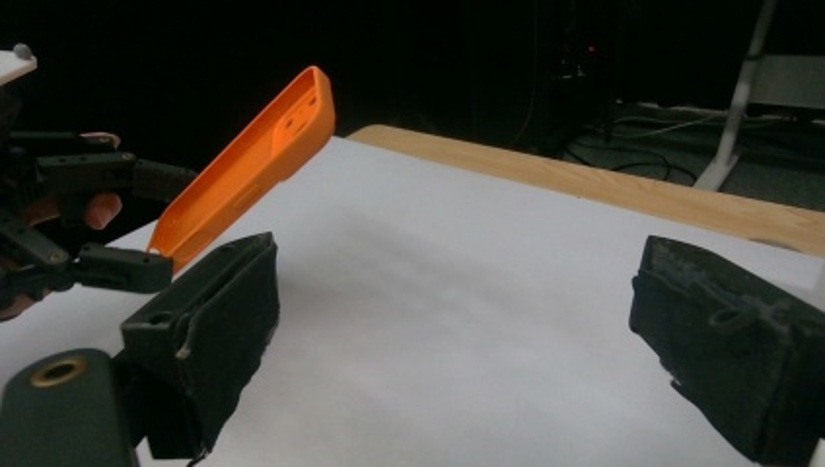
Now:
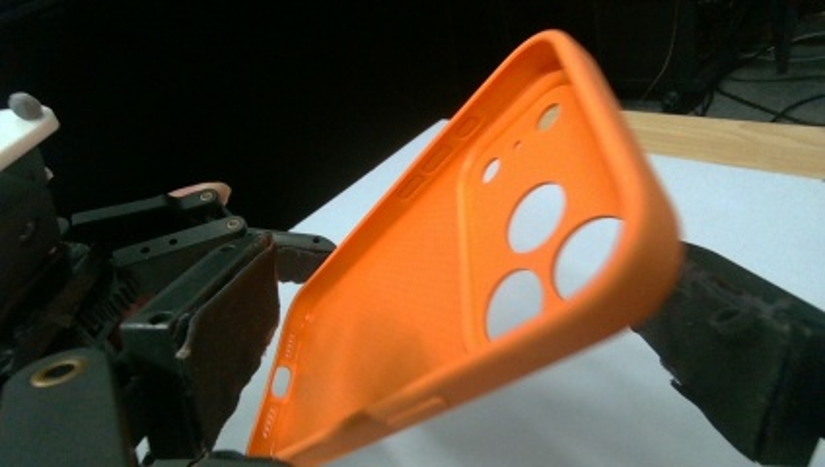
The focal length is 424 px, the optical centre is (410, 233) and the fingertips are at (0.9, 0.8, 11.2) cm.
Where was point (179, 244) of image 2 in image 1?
[87, 161]
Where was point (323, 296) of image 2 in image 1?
[190, 206]
